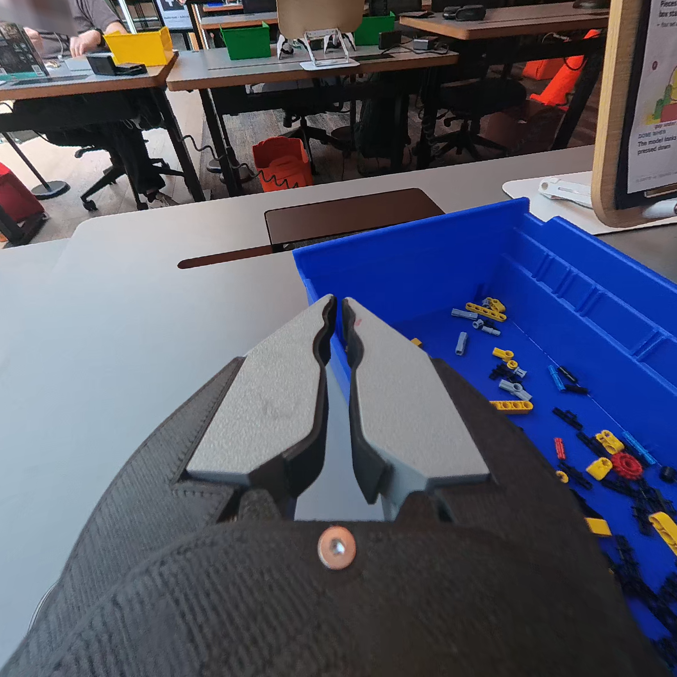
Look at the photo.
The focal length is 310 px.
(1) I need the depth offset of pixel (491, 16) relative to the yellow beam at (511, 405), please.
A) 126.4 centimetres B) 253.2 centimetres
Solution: A)
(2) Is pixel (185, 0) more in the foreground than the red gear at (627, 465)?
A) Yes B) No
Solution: B)
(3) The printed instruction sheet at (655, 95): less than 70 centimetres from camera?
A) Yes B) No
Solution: A)
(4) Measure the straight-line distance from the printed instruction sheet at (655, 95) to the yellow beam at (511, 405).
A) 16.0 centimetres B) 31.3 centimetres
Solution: B)
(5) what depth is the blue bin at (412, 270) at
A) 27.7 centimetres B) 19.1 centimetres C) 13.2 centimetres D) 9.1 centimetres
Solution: A)
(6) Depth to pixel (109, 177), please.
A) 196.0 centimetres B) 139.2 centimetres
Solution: A)
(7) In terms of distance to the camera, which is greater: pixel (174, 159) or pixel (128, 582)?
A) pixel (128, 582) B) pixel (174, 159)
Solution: B)
